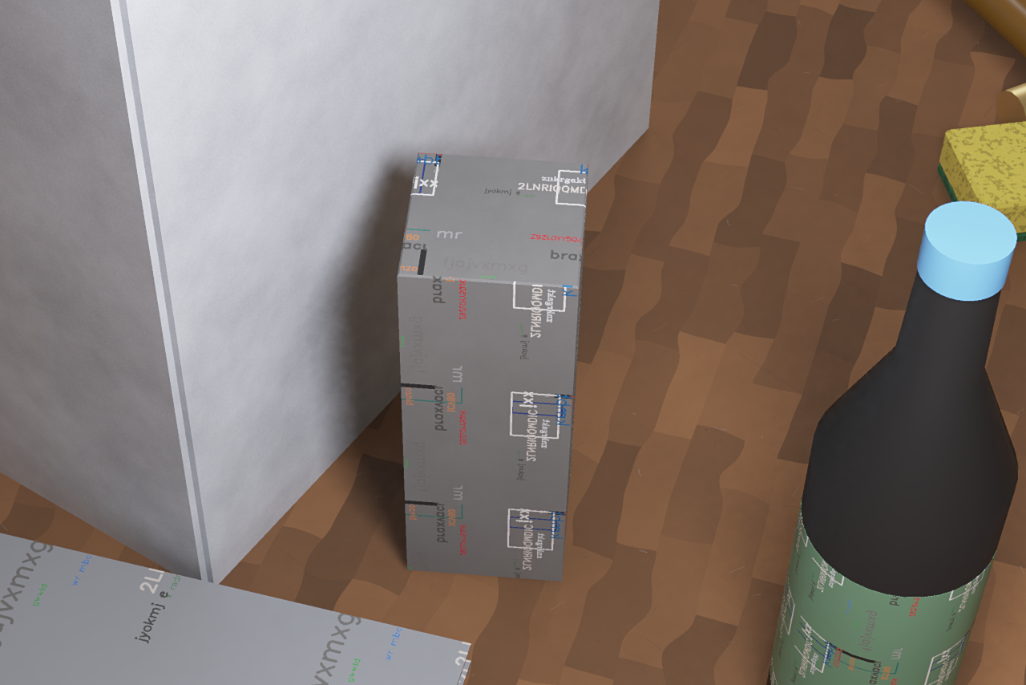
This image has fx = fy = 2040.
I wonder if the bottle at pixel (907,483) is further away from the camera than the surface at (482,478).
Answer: no
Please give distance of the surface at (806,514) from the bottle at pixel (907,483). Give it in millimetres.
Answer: 59 millimetres
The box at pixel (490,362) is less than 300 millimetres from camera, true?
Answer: no
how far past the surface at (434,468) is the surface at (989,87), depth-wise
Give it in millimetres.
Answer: 303 millimetres
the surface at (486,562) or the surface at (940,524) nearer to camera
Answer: the surface at (940,524)
